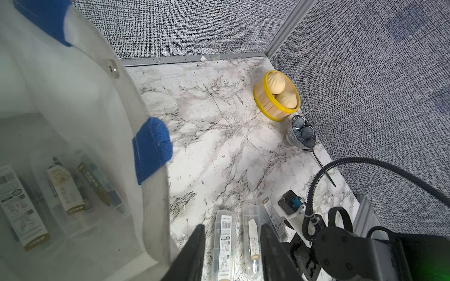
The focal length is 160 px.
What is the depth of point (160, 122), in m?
0.124
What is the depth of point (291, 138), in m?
0.502
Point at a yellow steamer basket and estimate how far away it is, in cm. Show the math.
Pixel: (274, 110)
Endpoints: (264, 77), (288, 115)
Size in the image = √((288 − 264)² + (115 − 77)²) = 45 px
Real size ≈ 14.3 cm
Distance = focal length × real size / size in the image = 160 × 14.3 / 45 = 50.8 cm
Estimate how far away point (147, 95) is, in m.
0.354
